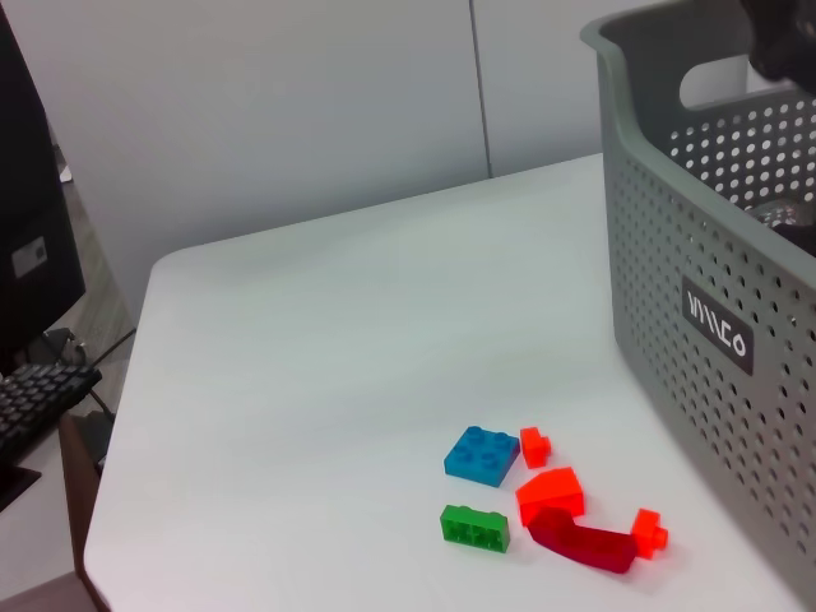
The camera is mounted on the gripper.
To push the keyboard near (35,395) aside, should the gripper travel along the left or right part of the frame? Left.
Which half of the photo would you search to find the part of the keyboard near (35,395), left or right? Left.
